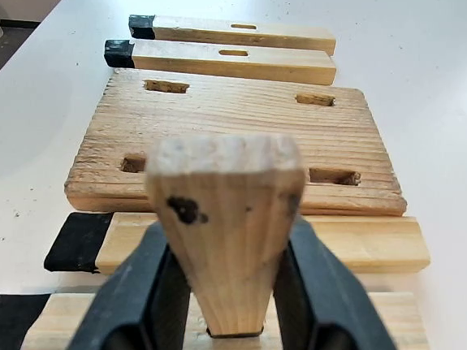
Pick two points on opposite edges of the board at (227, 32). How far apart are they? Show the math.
Real size ≈ 20.2 cm
Endpoints: (129, 24), (335, 42)
Size in the image = √((335 − 129)² + (42 − 24)²) = 207 px
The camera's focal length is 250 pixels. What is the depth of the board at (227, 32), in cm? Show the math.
Distance = focal length × real size ÷ size in the image = 250 × 20.2 ÷ 207 = 24.4 cm
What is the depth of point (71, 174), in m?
0.134
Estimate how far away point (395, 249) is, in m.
0.130
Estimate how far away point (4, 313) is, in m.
0.110
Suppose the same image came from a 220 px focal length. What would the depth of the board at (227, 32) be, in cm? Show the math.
Distance = focal length × real size ÷ size in the image = 220 × 20.2 ÷ 207 = 21.5 cm
